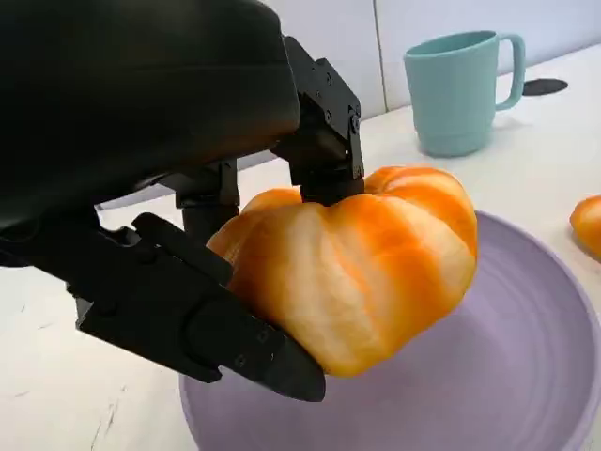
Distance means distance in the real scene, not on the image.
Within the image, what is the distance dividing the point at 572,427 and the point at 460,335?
6.7cm

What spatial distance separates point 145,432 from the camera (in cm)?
19.6

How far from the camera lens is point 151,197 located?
44.5 centimetres

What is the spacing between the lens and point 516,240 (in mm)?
211

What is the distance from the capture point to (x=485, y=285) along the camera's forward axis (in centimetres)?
21.1

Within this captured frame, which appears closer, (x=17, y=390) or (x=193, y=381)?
(x=193, y=381)

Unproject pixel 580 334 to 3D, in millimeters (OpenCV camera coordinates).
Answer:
(119, 47, 158)

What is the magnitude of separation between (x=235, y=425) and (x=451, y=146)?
294 millimetres

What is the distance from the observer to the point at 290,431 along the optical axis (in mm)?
169

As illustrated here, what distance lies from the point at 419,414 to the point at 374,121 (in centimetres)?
37.9

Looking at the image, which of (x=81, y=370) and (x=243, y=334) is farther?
(x=81, y=370)

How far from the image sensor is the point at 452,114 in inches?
12.72

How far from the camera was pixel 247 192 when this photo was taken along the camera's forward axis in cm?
39.7

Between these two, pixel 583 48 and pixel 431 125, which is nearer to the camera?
pixel 431 125

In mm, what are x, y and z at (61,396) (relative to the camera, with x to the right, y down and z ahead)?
(-154, 108, 230)

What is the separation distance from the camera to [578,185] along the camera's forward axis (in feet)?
0.893

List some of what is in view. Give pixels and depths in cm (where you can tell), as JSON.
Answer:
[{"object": "round lilac plate", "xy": [507, 376], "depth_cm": 16.7}, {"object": "roll", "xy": [362, 264]}]

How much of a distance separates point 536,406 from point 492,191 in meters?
0.185
